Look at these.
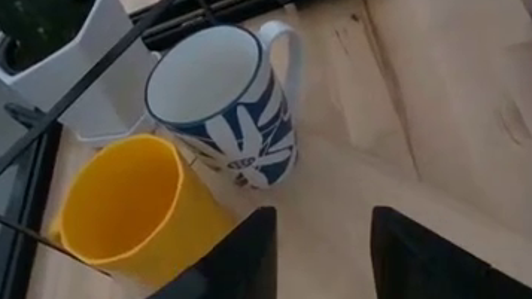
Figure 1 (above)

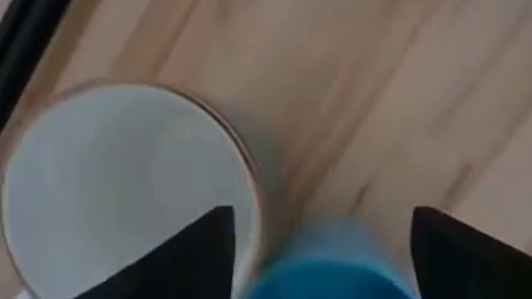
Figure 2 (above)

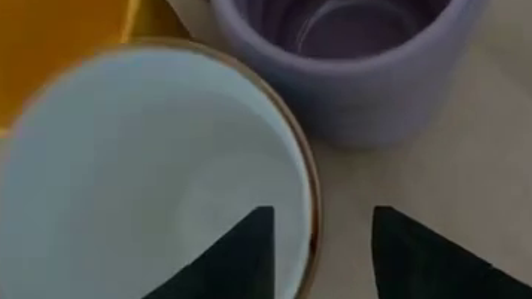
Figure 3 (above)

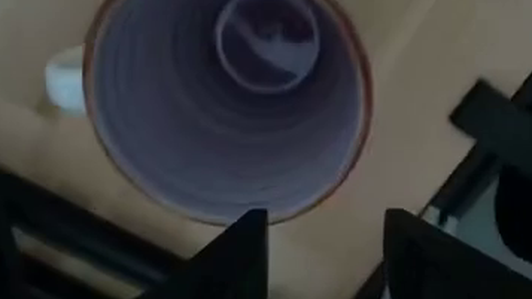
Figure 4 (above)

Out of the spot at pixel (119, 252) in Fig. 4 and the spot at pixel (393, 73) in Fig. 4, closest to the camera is the spot at pixel (393, 73) in Fig. 4.
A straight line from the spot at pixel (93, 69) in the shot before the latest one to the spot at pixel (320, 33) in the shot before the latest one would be 12.8 cm long.
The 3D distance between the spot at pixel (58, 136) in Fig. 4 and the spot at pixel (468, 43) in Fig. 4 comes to 21.4 cm.
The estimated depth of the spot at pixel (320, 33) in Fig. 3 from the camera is 23.3 cm.
